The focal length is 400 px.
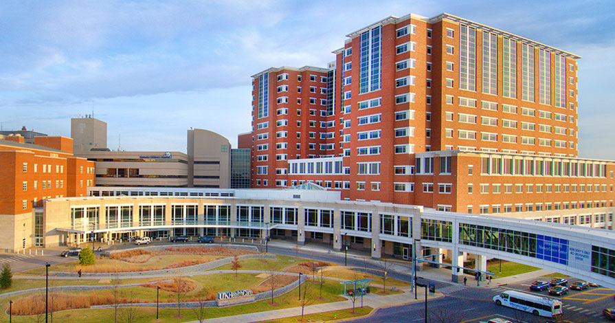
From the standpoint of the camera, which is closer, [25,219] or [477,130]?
[25,219]

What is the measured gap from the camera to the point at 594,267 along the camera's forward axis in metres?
37.8

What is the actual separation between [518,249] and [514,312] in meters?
8.90

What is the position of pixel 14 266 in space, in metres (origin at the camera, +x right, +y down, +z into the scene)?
(-38.20, 13.64, 51.50)

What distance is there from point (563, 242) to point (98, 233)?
2834 inches

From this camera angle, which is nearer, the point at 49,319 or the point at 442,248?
the point at 49,319

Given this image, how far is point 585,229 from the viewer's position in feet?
138

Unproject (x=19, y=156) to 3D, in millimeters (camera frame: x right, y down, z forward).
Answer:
(-45084, -807, 61938)

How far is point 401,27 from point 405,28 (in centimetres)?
101

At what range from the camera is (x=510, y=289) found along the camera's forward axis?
1944 inches

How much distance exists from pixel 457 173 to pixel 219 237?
46530 mm

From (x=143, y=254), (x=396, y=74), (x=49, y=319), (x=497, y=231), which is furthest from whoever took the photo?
(x=396, y=74)

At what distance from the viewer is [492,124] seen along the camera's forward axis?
78.2 metres

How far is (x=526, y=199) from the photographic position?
73562 mm

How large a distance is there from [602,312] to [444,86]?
4209 cm

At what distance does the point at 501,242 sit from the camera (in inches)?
1956

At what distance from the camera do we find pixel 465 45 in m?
73.6

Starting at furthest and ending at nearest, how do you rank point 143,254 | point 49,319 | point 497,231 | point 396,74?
point 396,74, point 143,254, point 497,231, point 49,319

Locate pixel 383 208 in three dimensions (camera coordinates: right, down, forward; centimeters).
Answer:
(1225, 763, 6412)

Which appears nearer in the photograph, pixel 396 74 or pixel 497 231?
pixel 497 231

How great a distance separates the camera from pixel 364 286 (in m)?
47.0

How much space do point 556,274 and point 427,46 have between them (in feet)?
142

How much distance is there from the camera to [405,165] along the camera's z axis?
6975 cm
